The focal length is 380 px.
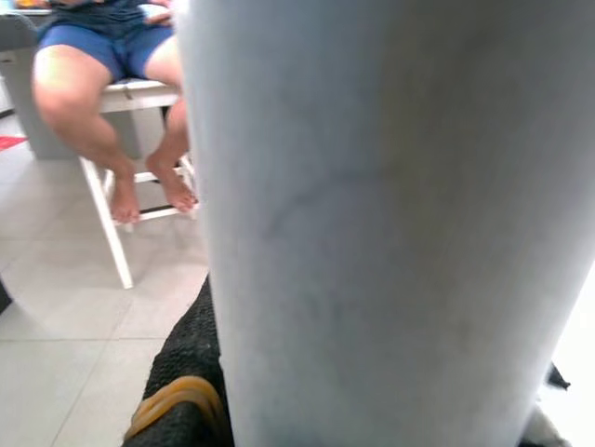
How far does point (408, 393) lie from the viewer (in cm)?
5.9

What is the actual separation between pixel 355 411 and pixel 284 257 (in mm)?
30

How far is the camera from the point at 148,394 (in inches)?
2.53

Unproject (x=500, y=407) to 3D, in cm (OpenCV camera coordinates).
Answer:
(3.4, 3.1, 6.1)

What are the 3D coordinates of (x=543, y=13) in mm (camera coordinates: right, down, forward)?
(26, -21, 39)

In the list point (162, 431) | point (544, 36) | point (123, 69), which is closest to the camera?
point (544, 36)

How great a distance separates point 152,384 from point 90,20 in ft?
3.469

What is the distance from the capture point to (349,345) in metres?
0.057

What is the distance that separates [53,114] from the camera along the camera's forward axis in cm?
84.5

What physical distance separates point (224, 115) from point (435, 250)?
0.034 meters

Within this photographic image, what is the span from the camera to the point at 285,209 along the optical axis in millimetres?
52

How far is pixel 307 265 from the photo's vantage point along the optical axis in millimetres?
53

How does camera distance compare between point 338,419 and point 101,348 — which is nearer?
point 338,419

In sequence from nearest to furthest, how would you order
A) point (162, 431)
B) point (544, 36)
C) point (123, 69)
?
point (544, 36) < point (162, 431) < point (123, 69)

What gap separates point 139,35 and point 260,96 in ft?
3.347

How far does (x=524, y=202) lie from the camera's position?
4.6 centimetres

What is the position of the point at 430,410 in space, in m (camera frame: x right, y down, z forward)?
(0.022, 0.031, 0.060)

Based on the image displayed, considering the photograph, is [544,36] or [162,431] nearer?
[544,36]

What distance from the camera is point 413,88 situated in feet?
0.140

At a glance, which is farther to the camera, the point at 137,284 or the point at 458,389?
the point at 137,284

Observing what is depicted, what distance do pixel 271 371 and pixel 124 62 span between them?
3.362 ft

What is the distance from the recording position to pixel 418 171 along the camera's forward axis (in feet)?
0.149
